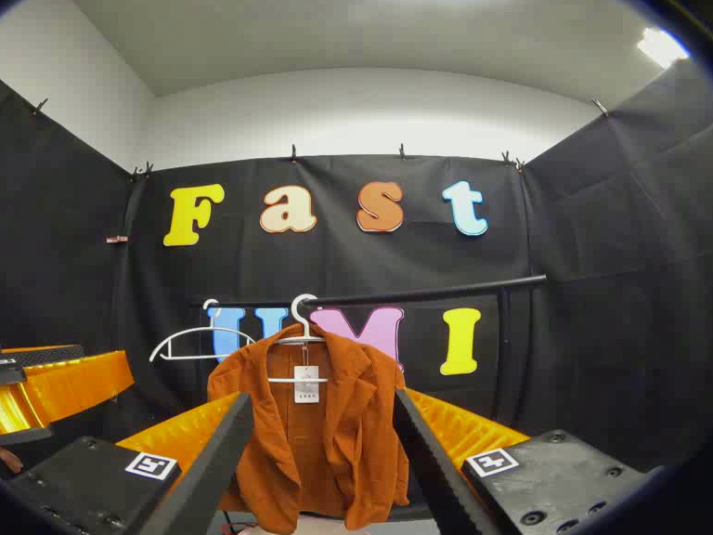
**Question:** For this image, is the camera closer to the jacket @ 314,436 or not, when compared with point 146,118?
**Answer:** yes

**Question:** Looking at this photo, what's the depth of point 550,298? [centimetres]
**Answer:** Close to 107.4 cm.

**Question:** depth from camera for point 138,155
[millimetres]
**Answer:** I'd estimate 1630 mm.

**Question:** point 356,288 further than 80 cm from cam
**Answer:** yes

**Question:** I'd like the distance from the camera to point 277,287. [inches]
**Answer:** It's about 44.1 in away.

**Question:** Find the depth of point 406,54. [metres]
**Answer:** Somewhere near 1.812 m.

